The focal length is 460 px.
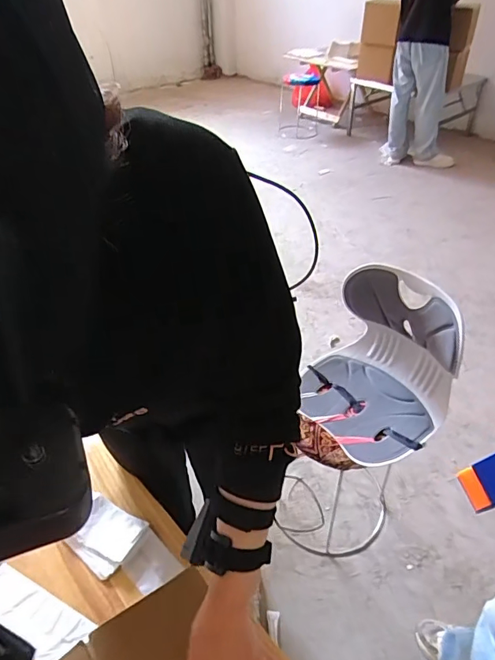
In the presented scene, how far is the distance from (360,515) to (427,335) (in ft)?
2.15

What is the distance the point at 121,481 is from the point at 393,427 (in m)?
0.62

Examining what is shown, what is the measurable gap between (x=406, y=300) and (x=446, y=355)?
0.524 ft

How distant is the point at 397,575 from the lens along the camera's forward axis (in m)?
1.23

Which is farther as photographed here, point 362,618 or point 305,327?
point 305,327

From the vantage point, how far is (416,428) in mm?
1063

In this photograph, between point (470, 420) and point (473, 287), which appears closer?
point (470, 420)

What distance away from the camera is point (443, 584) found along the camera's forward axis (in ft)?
3.97

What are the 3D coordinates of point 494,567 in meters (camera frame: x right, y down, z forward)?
(0.681, 0.654, 1.238)

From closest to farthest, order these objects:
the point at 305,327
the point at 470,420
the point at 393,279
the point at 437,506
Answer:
the point at 393,279 → the point at 437,506 → the point at 470,420 → the point at 305,327

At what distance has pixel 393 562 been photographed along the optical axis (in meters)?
1.26

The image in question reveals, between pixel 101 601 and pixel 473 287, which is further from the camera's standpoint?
pixel 473 287

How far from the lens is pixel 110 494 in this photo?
2.926ft

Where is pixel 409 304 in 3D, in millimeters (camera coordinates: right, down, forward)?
(385, -61, 1074)

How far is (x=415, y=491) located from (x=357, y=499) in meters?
0.19

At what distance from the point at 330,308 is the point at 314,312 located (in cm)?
8.4

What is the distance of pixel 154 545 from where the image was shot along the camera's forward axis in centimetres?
81.3

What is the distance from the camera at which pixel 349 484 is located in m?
1.44

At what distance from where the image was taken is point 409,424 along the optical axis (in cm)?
107.5

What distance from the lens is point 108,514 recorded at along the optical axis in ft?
2.83

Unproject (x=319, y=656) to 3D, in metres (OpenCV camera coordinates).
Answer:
(0.172, 0.780, 1.084)

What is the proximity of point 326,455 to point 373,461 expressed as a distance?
10.6 cm

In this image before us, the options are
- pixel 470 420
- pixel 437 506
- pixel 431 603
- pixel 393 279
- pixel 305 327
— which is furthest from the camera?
pixel 305 327
